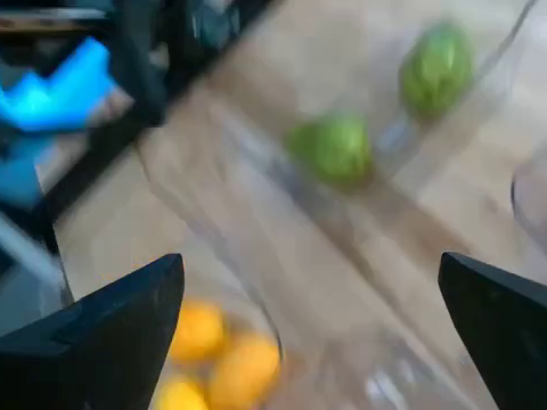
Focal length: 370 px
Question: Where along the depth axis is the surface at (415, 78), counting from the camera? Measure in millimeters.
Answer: approximately 329 mm

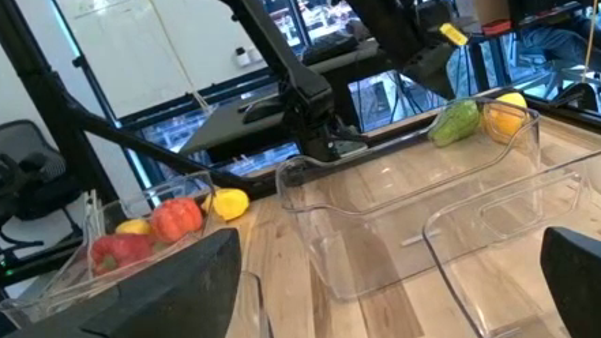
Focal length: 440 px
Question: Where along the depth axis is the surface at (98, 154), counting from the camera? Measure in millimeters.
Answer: approximately 872 mm

